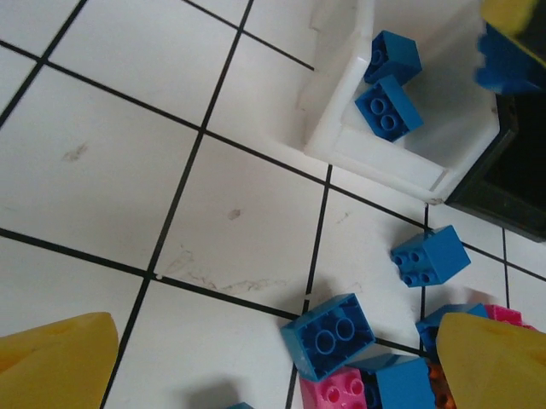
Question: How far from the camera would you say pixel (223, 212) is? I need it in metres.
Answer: 0.215 metres

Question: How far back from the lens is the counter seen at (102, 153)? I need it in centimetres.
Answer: 19.6 centimetres

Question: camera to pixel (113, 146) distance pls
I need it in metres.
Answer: 0.199 metres

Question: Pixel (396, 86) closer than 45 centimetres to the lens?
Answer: yes

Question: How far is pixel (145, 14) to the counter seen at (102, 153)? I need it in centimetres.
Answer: 11.2 centimetres

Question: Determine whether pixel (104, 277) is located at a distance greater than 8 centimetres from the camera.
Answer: yes

